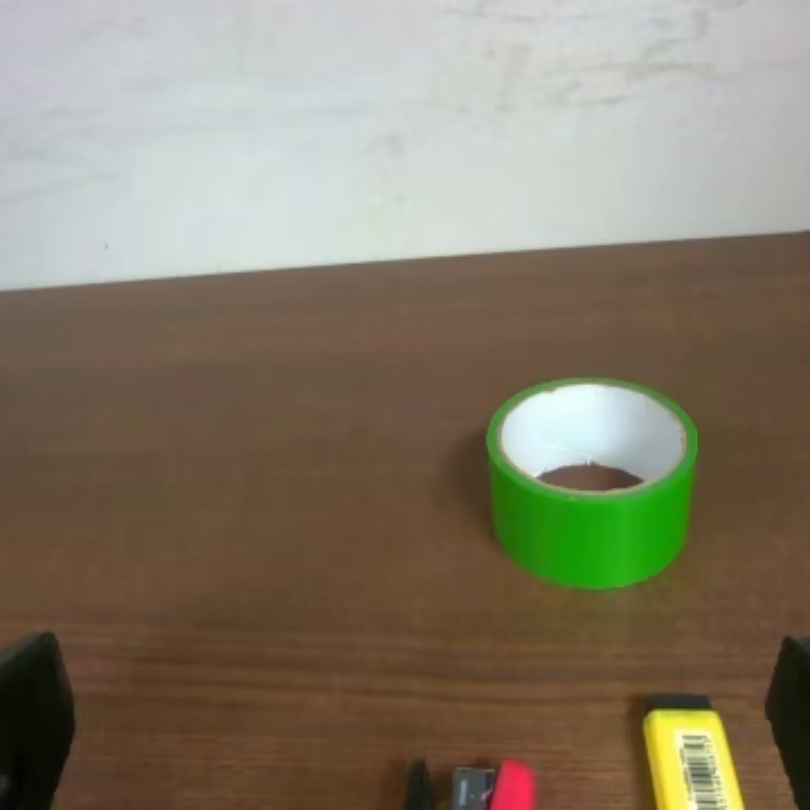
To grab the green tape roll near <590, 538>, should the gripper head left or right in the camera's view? Right.
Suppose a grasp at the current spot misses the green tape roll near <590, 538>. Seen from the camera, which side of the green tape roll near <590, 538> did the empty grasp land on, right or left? Left.
